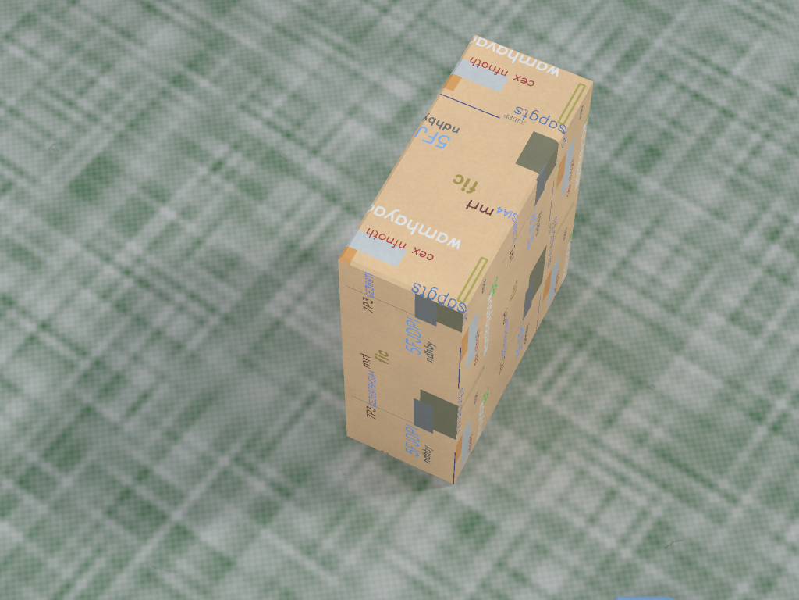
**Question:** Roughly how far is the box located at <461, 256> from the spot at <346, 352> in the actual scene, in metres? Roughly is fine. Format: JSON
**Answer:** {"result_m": 0.05}

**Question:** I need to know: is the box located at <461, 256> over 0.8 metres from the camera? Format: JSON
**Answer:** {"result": false}

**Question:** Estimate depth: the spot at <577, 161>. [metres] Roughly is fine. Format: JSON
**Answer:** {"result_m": 0.49}

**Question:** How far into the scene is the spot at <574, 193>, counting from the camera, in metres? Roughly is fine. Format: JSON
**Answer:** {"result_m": 0.51}

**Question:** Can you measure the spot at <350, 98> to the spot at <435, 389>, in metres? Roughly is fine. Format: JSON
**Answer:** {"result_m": 0.13}

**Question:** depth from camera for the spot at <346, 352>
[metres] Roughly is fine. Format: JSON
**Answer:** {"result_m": 0.48}

